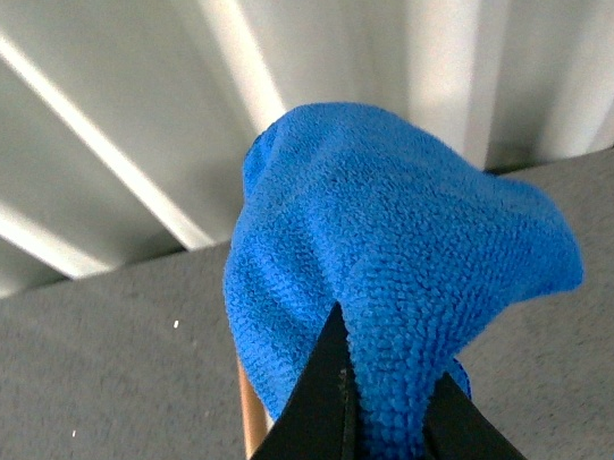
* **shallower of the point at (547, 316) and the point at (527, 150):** the point at (547, 316)
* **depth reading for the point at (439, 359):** 7.3 cm
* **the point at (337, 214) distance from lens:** 11.2 cm
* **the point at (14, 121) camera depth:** 39.1 cm
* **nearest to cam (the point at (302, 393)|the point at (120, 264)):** the point at (302, 393)
